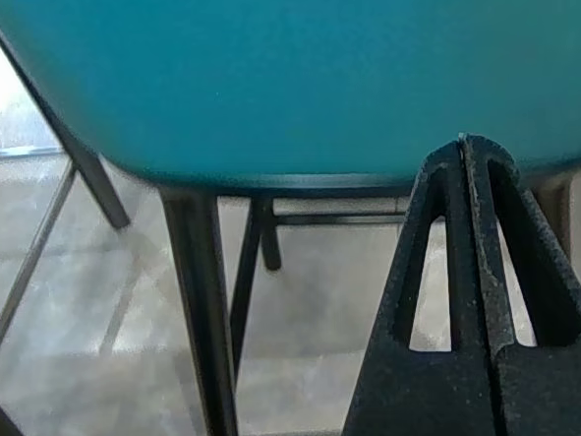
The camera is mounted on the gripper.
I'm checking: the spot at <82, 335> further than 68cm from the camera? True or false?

true

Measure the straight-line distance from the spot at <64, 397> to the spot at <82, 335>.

10.1cm

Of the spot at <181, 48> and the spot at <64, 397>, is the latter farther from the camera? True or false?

true

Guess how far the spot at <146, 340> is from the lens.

102.0cm

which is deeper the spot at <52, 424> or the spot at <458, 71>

the spot at <52, 424>

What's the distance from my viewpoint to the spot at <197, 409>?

92.5cm

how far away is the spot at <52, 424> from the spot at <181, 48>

78.5cm

